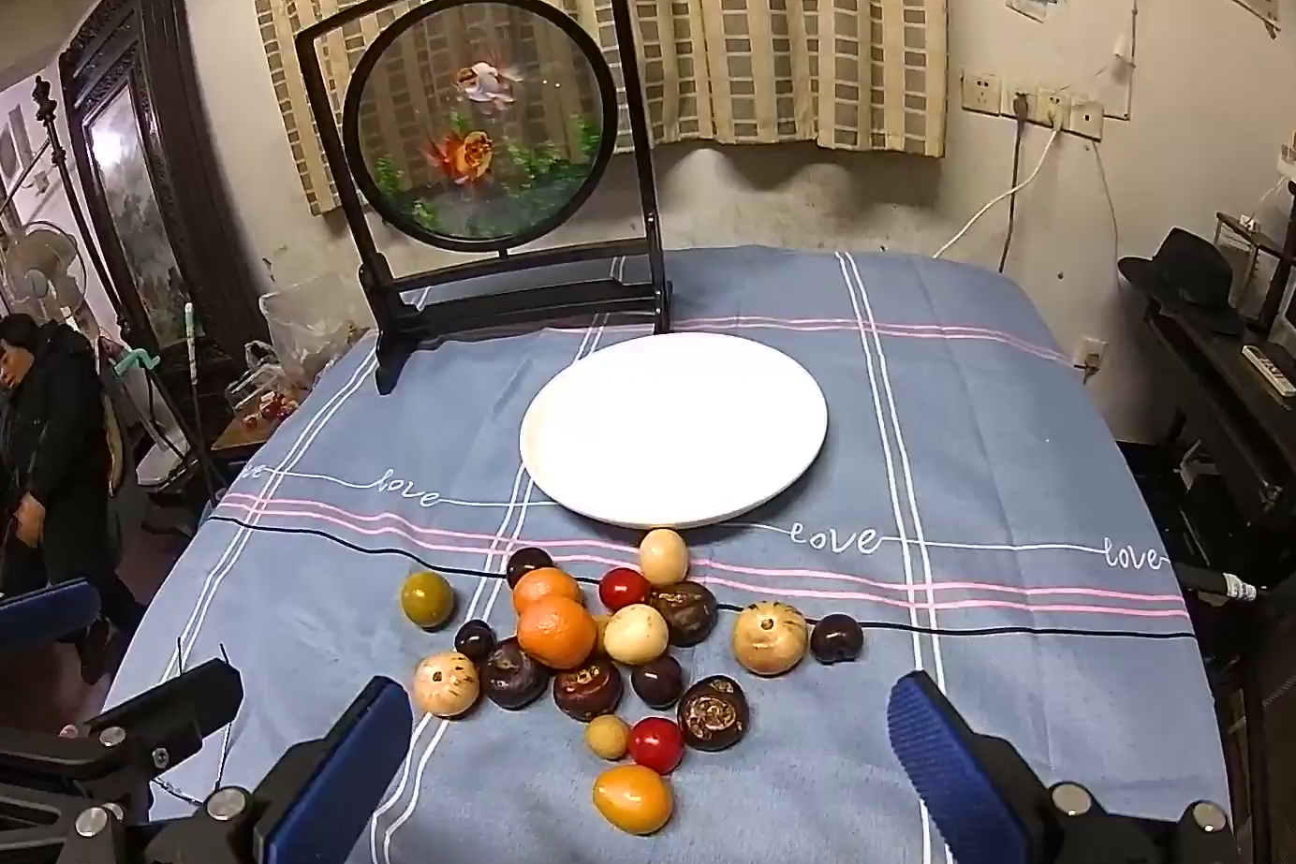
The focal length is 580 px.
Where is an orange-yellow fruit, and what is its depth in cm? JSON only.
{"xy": [557, 632], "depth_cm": 32.3}
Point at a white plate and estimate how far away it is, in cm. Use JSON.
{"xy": [661, 429], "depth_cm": 50.3}
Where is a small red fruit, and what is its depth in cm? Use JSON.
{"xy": [656, 742], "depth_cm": 29.7}
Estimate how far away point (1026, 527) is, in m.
0.367
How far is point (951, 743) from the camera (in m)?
0.084
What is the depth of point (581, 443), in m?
0.499
